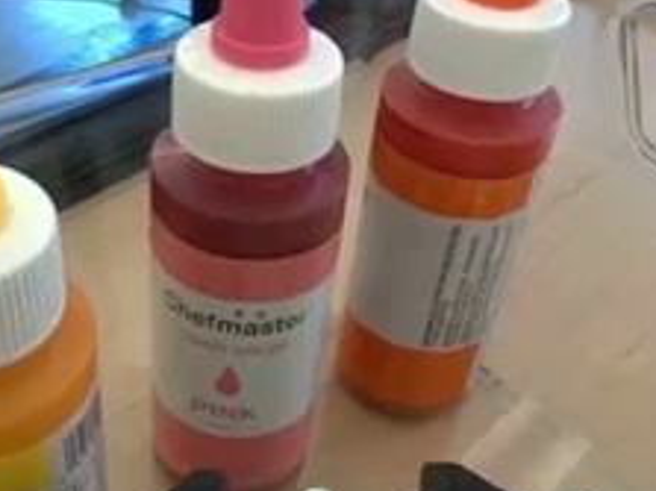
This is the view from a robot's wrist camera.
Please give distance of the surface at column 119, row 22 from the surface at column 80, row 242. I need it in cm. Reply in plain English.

The 3D distance between the surface at column 119, row 22 and the surface at column 80, row 242 comes to 185.3 cm.

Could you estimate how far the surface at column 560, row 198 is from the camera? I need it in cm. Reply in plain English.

The surface at column 560, row 198 has a depth from the camera of 30.8 cm.

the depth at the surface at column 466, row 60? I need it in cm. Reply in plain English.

From the viewpoint of this photo, the surface at column 466, row 60 is 17.7 cm away.

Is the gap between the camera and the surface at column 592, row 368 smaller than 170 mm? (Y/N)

N

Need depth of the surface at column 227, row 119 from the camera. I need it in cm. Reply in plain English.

The z-distance from the camera to the surface at column 227, row 119 is 14.7 cm.

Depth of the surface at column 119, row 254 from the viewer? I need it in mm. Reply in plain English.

The distance between the lens and the surface at column 119, row 254 is 277 mm.

